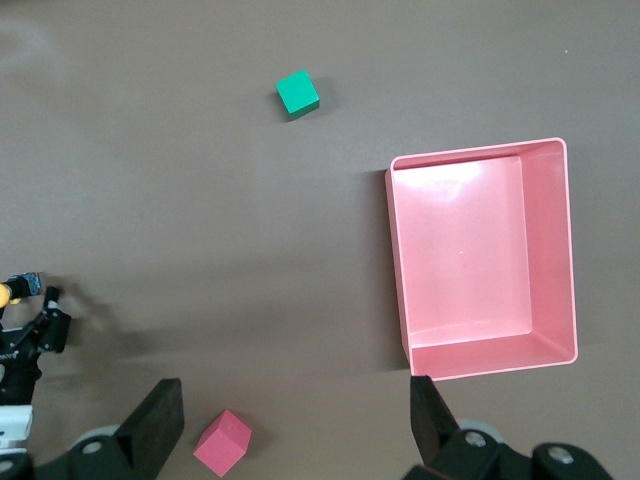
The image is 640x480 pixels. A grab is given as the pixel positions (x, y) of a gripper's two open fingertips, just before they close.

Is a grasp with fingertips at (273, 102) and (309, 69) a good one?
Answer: Yes

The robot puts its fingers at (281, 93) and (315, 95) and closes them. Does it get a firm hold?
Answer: No

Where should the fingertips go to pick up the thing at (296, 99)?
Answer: [[277, 106], [319, 87]]

